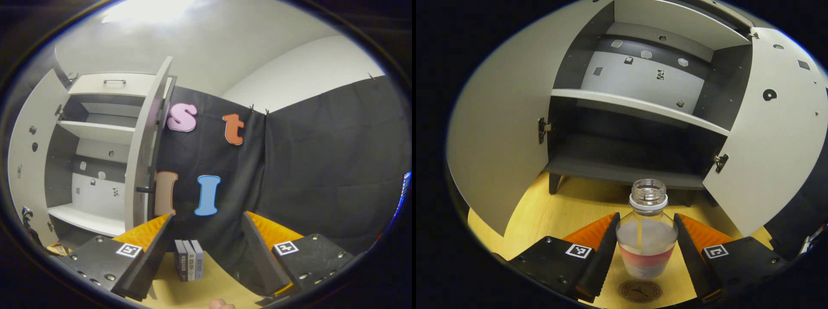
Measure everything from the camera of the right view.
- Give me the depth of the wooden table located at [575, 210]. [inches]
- 13.4 in
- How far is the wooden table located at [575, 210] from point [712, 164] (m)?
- 0.412 m
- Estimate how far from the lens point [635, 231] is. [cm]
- 9.8 cm
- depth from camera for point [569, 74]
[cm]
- 30.5 cm
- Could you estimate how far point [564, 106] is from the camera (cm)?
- 35.2 cm
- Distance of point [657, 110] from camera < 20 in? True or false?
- true
